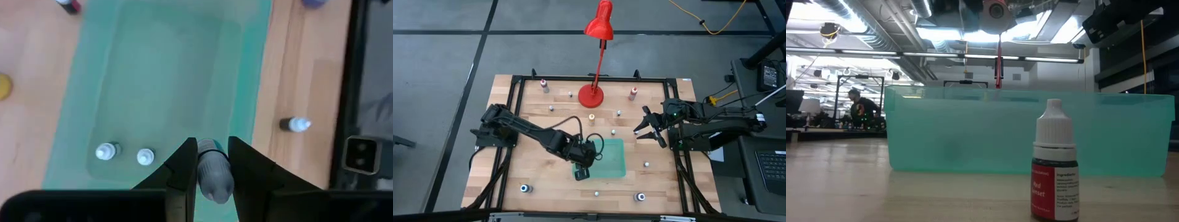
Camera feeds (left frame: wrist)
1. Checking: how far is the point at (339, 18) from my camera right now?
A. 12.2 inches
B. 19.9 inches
A
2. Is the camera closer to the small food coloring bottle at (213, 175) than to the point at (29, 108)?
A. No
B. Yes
B
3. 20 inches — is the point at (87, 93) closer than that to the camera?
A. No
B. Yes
B
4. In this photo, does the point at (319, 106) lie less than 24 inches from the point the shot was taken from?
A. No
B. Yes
B
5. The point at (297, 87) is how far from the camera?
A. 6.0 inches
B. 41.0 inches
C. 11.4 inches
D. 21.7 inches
C
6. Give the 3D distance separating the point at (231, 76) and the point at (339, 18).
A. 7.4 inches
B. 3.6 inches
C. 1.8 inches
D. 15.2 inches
A
